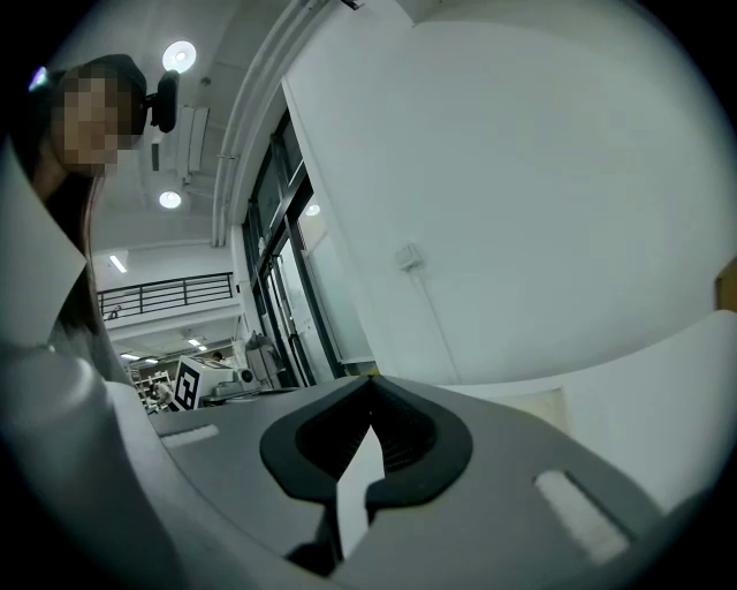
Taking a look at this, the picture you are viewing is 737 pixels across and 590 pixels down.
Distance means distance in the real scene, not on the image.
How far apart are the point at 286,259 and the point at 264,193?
6.550 ft

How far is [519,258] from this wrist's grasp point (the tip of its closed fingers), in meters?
0.565

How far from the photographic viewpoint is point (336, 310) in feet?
5.238

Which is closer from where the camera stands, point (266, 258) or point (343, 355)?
point (343, 355)

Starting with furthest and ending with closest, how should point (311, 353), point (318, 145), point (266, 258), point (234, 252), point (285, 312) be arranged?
point (234, 252), point (266, 258), point (285, 312), point (311, 353), point (318, 145)

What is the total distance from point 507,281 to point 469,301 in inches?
5.39

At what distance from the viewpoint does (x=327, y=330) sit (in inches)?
66.75

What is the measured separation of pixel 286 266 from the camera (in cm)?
221.1

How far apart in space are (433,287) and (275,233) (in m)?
2.289

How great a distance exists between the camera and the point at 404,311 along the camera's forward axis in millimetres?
708

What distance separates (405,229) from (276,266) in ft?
7.571

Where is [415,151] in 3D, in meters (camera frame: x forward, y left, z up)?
(0.565, -0.178, 0.556)

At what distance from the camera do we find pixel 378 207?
2.374ft

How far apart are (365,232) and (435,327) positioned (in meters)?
0.519

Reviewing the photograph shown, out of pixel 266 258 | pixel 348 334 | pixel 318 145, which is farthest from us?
pixel 266 258

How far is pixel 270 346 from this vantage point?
8.976 ft

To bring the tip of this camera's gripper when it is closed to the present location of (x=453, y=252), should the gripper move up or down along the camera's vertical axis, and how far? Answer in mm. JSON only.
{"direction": "up", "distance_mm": 188}

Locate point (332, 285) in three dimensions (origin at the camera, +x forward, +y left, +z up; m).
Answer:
(1.588, 0.349, 0.068)

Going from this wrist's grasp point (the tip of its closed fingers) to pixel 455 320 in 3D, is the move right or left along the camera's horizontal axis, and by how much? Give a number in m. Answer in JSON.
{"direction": "right", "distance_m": 0.309}

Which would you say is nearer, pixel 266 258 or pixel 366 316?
pixel 366 316

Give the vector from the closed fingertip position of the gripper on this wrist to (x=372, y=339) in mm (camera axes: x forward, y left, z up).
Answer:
(723, -20, -175)

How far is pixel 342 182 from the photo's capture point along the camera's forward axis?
0.846 m

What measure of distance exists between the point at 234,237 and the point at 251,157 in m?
2.102

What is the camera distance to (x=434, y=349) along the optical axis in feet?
2.089

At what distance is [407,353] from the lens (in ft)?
2.375

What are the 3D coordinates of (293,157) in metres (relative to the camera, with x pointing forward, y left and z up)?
(2.105, 1.155, 2.035)

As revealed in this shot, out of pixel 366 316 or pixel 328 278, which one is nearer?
pixel 366 316
